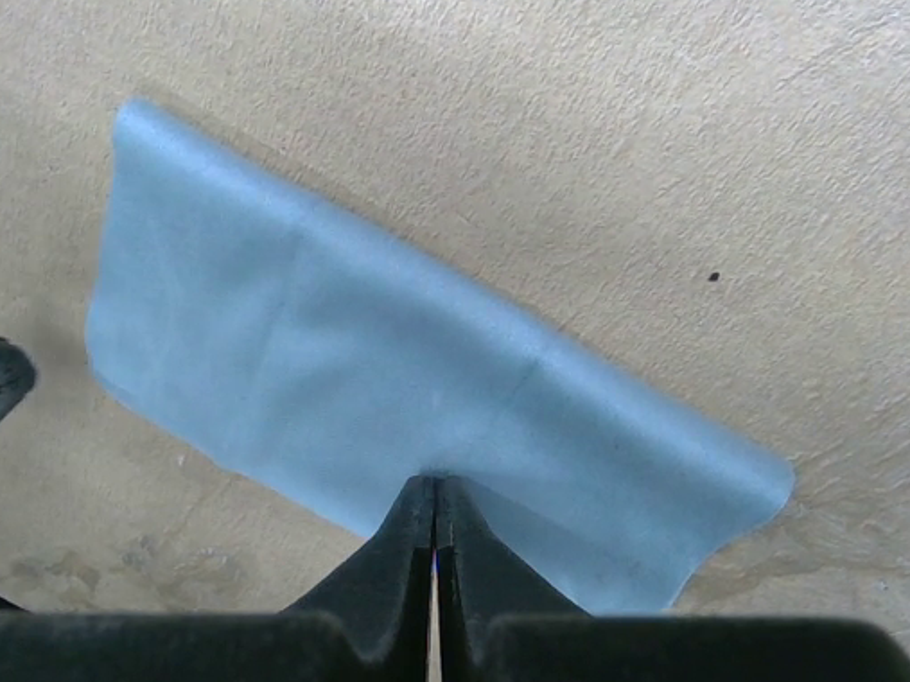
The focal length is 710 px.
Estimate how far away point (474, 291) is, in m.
0.132
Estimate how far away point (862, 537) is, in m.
0.136
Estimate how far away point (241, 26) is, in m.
0.123
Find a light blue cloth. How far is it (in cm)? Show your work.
Location: (288, 336)
Edges: (102, 240), (700, 561)
Size in pixels = sqrt((700 - 102)^2 + (561 - 240)^2) = 679 px
Real size ≈ 14.1 cm
Depth = focal length * real size / size in pixels = 710 * 14.1 / 679 = 14.7 cm
